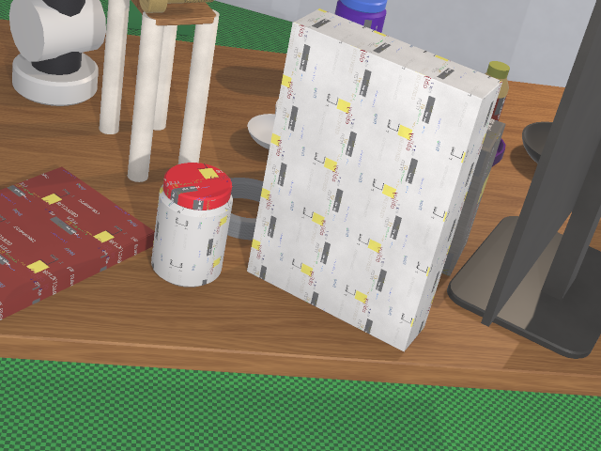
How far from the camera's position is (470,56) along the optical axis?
3.64 m

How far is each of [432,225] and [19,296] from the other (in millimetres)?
404

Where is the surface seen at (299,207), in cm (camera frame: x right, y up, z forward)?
(-0.1, 1.9, 104.1)

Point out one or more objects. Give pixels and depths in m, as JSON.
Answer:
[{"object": "box", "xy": [367, 174], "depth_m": 0.981}]

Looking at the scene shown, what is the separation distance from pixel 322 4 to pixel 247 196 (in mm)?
2566

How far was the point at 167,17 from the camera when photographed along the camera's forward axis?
1115 mm

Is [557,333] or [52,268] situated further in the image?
[557,333]

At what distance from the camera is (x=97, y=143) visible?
1279 millimetres

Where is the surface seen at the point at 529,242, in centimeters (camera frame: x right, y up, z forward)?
(20.6, -1.6, 92.3)

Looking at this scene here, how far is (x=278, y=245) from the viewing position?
1078mm

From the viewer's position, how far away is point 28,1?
127.2 centimetres

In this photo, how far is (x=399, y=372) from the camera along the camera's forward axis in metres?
1.05

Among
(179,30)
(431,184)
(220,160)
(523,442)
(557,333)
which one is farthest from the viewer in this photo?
(179,30)

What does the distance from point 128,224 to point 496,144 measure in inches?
16.23

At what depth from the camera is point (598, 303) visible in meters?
1.17

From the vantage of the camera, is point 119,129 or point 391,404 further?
point 391,404

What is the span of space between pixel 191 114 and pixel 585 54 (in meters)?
0.55

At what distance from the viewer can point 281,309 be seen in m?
1.07
